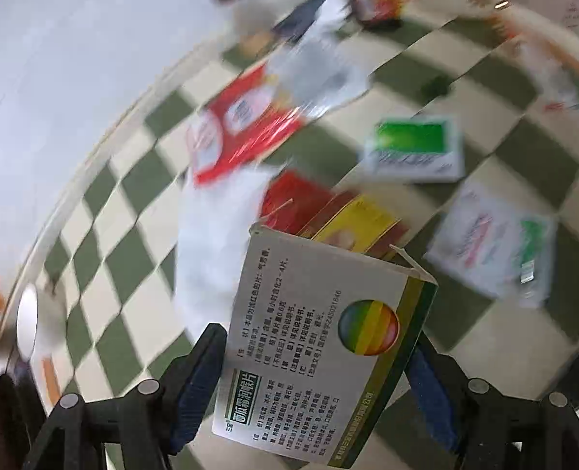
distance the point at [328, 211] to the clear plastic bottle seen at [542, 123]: not in view
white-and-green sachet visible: yep
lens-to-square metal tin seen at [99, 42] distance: not in this picture
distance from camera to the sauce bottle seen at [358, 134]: sauce bottle not visible
